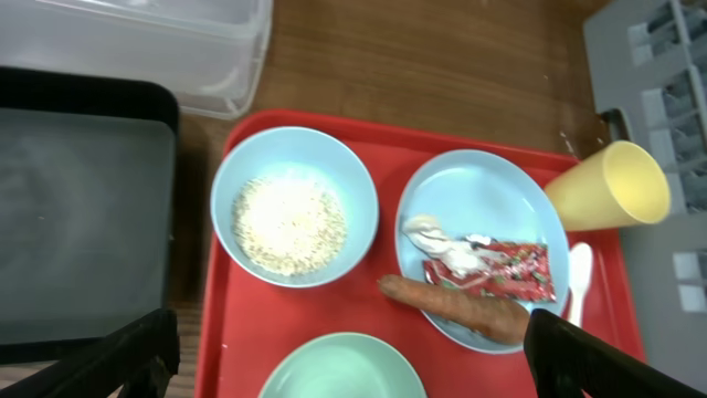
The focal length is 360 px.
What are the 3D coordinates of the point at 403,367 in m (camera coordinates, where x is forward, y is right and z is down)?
(0.247, 0.035, 0.116)

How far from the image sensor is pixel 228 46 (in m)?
0.236

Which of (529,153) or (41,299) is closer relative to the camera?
(41,299)

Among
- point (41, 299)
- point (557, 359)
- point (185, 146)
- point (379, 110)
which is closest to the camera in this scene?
point (557, 359)

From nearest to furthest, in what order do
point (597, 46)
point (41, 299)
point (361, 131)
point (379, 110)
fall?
point (41, 299) < point (361, 131) < point (379, 110) < point (597, 46)

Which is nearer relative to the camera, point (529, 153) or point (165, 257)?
point (165, 257)

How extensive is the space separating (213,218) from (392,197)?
0.161m

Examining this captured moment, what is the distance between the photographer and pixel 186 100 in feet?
0.990

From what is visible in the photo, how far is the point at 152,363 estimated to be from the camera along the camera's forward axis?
84 millimetres

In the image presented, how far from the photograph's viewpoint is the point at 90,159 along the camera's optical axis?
0.881ft

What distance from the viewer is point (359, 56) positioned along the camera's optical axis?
37.4 cm

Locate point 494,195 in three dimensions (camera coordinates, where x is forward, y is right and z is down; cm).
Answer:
(36.2, 14.2, -0.6)

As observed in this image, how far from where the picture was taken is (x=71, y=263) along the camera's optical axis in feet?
0.809

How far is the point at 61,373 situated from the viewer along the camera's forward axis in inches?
2.41

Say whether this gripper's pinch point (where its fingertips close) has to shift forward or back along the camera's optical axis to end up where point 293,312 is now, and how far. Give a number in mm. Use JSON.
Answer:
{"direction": "forward", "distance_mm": 184}

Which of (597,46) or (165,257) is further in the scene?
(597,46)

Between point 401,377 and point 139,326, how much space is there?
0.215m

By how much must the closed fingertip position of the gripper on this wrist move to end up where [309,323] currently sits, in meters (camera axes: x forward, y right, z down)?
(0.186, -0.033, 0.062)

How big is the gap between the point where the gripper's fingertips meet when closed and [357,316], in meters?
0.207

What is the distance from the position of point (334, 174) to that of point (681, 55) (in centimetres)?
39.3

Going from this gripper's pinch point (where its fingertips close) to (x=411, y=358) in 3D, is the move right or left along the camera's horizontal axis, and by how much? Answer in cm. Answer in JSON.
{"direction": "right", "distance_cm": 4.9}

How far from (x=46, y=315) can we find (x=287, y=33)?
11.99 inches

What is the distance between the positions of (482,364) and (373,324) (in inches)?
4.17

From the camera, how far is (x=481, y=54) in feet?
1.402

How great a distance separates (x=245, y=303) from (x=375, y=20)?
1.055 feet

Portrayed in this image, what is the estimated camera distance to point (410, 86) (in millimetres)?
382

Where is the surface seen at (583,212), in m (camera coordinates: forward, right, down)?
(0.334, 0.216, 0.011)
